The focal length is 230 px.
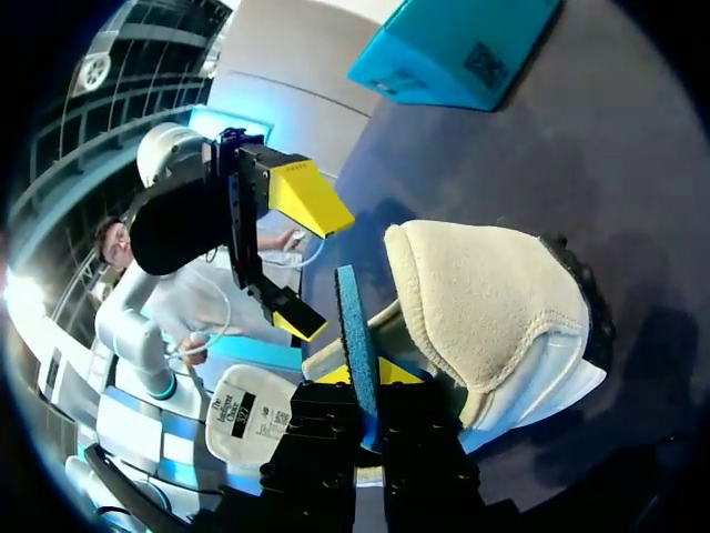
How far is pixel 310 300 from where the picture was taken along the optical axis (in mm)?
649

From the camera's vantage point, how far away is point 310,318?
163mm

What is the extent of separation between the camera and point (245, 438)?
0.361 feet

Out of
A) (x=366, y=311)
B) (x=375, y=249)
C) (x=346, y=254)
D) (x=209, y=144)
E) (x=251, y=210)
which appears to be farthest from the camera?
(x=346, y=254)

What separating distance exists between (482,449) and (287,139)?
1961 mm

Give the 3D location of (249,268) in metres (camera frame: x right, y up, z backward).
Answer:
(-0.103, 0.004, -0.181)

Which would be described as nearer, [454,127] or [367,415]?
[367,415]

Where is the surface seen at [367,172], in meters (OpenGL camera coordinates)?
(-0.006, 0.224, -0.487)

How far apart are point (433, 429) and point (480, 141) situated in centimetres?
24.9

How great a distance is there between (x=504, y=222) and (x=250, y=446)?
24.4 cm

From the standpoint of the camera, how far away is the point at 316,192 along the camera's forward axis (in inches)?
3.83

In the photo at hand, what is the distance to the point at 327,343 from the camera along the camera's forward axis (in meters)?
0.428

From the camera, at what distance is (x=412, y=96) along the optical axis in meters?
0.313

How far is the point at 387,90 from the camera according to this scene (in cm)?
35.7

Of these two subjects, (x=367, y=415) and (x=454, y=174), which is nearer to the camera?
(x=367, y=415)

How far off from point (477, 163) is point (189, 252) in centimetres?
26.9

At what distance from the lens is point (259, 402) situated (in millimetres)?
128

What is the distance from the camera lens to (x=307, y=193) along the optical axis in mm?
94

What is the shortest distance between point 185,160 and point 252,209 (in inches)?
3.72

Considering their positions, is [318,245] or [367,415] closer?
[367,415]

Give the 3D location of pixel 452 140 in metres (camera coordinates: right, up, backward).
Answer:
(0.099, 0.162, -0.240)

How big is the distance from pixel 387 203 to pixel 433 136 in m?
0.129

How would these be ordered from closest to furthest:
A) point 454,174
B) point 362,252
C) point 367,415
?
point 367,415, point 454,174, point 362,252
